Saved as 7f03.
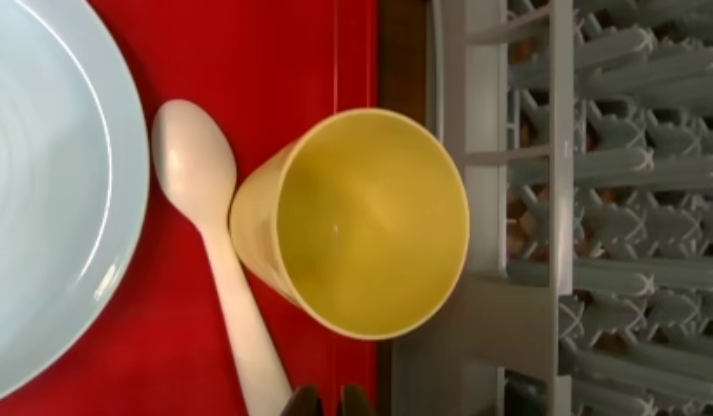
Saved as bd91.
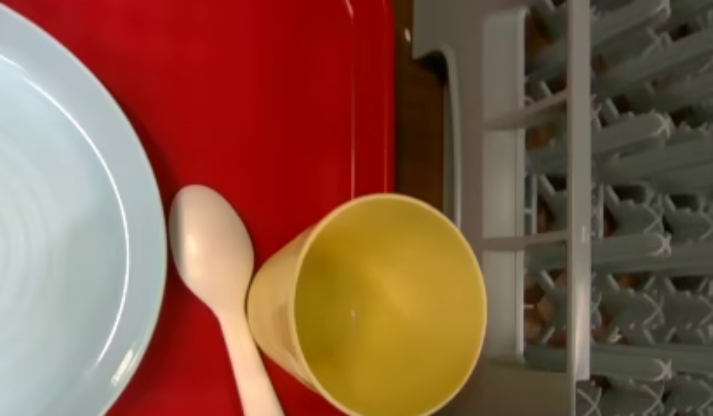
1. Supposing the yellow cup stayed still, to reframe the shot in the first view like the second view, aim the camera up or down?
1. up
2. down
1.
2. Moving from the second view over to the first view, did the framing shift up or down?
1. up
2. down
2.
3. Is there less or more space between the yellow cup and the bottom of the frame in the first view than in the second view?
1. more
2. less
1.
